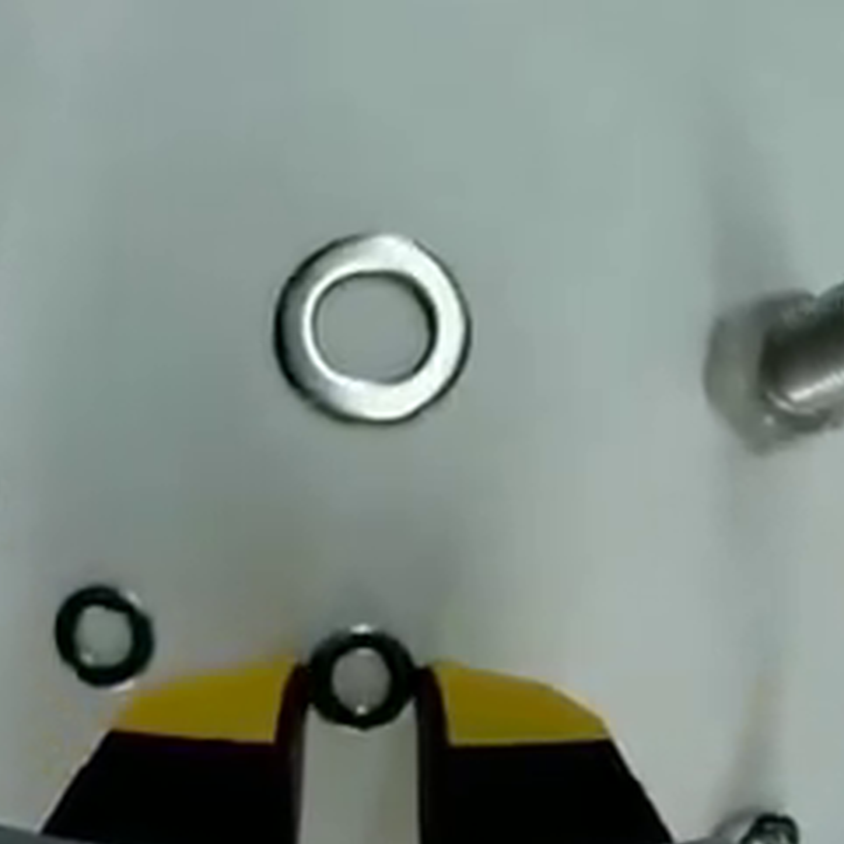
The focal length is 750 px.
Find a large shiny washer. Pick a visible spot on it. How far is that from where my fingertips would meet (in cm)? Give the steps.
Where the fingertips would meet: pixel (348, 688), depth ≈ 12.5 cm
Large shiny washer: pixel (397, 260), depth ≈ 13.7 cm
Ahead = object depth - fingertip depth = 13.7 - 12.5 = 1.2 cm
Right of the fingertips ≈ 0.9 cm
Down from the fingertips ≈ -7.8 cm
Distance = √(ahead² + right² + down²) = √(1.2² + 0.9² + (-7.8)²) = 7.9 cm
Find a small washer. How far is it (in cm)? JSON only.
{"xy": [96, 597], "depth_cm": 12.3}
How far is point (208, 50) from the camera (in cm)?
15.0
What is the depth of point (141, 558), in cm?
12.5
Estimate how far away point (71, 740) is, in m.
0.12
